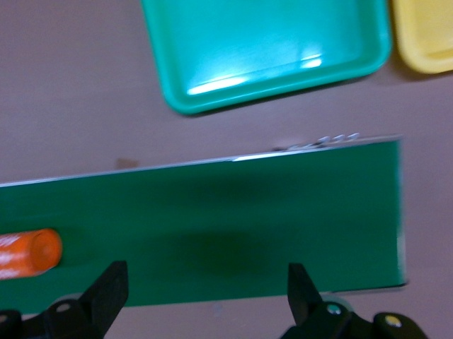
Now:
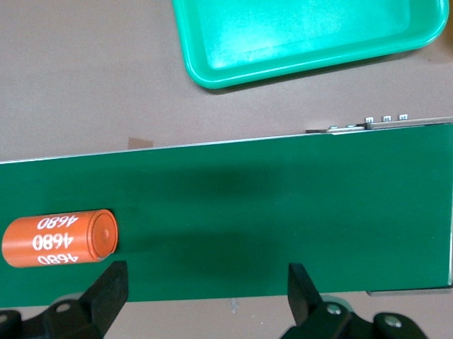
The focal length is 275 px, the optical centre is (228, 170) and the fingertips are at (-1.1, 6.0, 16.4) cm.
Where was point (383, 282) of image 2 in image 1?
[346, 281]
